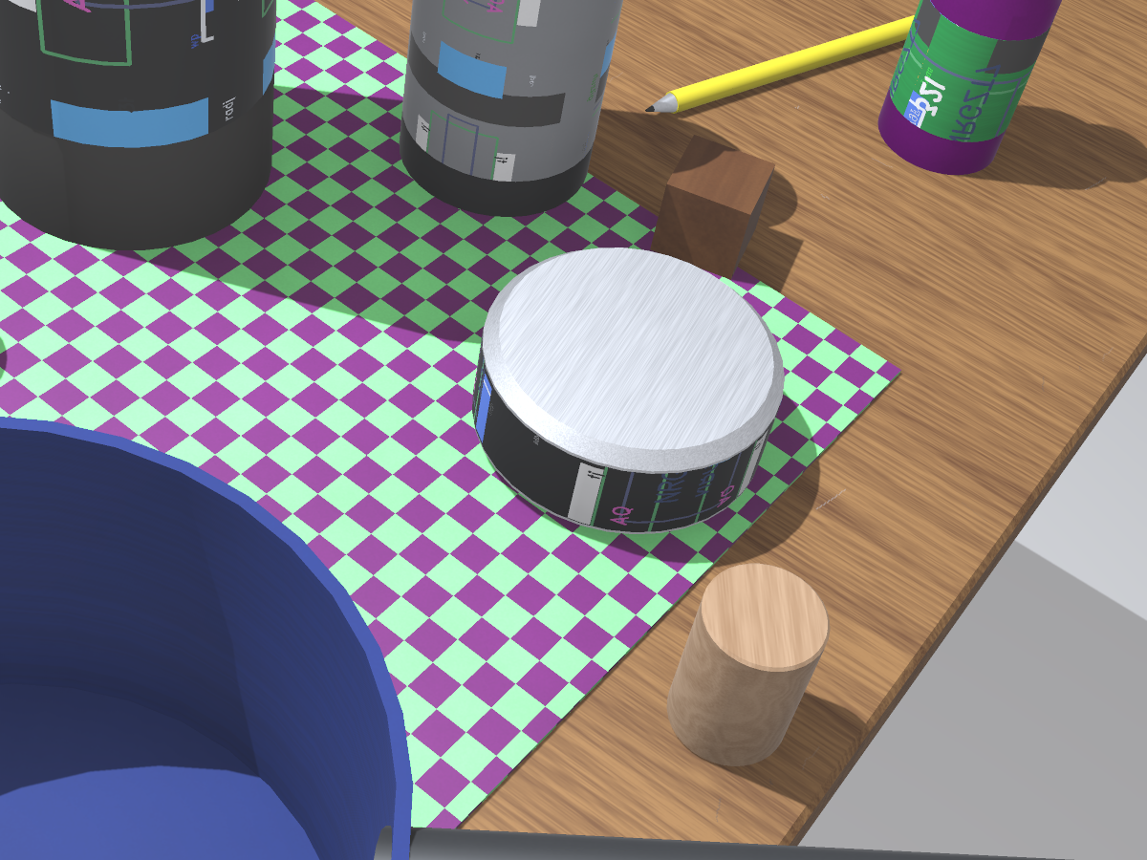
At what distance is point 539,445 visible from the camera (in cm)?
45.5

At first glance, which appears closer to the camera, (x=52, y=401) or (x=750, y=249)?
(x=52, y=401)

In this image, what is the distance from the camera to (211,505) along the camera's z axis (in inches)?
13.65

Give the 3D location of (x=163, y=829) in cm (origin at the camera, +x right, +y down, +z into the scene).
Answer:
(-9.3, 9.1, 39.2)

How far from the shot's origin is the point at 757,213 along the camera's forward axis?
0.552 m

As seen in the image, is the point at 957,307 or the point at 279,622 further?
the point at 957,307

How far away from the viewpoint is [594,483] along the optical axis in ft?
1.493

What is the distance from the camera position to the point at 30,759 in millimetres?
398

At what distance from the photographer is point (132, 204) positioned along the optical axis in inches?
19.84

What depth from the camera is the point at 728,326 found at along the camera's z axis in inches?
19.07

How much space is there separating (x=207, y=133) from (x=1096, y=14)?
37.8cm

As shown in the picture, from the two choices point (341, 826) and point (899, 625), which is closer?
point (341, 826)

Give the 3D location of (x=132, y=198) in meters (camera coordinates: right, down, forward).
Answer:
(-0.129, -0.068, 0.502)

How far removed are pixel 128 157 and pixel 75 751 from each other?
0.177 m

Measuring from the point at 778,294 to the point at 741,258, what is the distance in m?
0.019

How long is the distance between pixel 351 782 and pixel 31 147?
0.772 ft

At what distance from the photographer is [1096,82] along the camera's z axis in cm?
65.7
